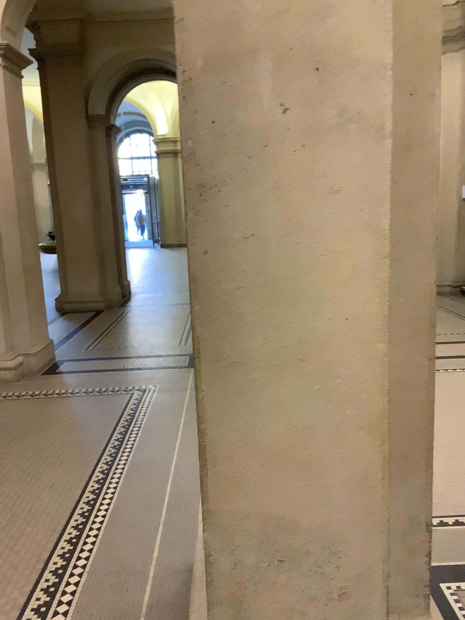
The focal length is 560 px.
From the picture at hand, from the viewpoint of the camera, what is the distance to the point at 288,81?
1.41 meters

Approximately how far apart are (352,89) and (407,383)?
0.87 m

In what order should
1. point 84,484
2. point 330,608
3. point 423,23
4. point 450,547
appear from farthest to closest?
point 84,484 → point 450,547 → point 330,608 → point 423,23

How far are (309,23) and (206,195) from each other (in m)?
0.49

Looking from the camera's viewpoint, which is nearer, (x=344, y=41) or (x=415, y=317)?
(x=344, y=41)

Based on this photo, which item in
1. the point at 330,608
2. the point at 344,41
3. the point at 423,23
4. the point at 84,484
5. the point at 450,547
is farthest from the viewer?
the point at 84,484

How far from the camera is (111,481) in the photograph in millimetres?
3408

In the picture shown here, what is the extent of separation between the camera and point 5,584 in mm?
2489

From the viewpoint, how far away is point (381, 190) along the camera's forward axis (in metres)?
1.46

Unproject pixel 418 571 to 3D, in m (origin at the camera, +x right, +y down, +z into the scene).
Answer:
(0.60, 0.85, 1.83)

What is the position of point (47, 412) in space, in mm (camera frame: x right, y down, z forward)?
(-1532, 850, 4686)

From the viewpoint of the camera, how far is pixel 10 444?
402cm

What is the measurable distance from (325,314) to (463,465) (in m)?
2.38

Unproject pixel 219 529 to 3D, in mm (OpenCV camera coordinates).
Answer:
(-37, 635, 1638)

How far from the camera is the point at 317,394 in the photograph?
1561 mm

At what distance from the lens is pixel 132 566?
260 centimetres

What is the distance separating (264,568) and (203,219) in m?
1.03

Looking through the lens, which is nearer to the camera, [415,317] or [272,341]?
[272,341]

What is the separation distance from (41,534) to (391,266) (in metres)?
2.28

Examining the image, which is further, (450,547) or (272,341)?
(450,547)

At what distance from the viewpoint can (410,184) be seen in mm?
1610

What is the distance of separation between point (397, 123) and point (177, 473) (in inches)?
102

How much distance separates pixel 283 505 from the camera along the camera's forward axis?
1622 millimetres
